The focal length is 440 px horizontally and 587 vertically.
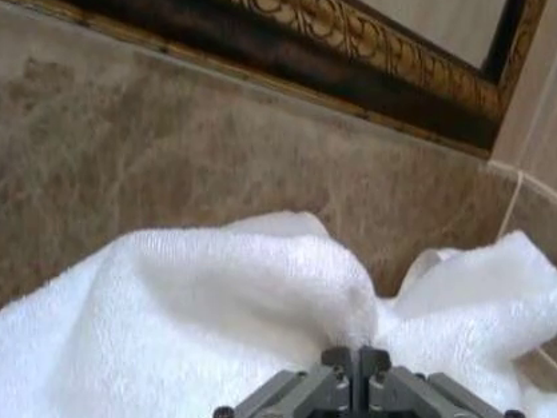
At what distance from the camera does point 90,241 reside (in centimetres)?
24.8

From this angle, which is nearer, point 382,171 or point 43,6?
point 43,6

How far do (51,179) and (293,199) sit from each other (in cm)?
14.4

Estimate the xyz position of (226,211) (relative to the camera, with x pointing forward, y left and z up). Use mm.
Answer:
(284, 32, -1)

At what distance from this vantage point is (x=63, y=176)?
23.2cm

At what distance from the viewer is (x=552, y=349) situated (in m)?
0.419

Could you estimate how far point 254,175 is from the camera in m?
0.286

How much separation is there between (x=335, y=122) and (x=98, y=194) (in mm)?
154

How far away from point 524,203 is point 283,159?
314mm

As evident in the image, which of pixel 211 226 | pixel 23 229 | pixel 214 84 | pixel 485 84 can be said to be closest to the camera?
pixel 23 229

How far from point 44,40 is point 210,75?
79mm

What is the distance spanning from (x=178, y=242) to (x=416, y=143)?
0.235 metres

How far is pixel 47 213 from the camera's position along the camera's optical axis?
0.234m

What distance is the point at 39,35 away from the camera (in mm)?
210

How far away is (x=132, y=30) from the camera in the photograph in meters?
0.228

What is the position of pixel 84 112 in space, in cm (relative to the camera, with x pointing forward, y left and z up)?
(22.8, 9.4, 3.5)

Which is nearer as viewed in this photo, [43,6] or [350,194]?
[43,6]

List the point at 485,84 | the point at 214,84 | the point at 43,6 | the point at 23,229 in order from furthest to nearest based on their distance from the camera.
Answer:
the point at 485,84 → the point at 214,84 → the point at 23,229 → the point at 43,6

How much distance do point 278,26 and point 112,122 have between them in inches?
3.82

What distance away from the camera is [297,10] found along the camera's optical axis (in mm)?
255

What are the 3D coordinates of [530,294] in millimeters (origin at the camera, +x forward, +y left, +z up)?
(223, -138, -35)

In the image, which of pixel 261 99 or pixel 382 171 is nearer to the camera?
pixel 261 99

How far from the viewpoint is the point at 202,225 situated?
0.277 m
